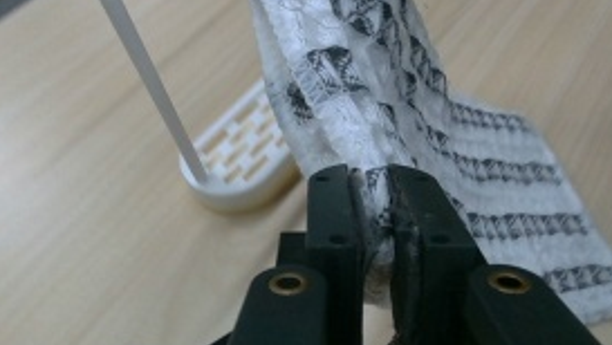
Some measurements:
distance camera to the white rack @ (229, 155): 323 mm.
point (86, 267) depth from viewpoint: 303 mm.
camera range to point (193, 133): 354 mm.
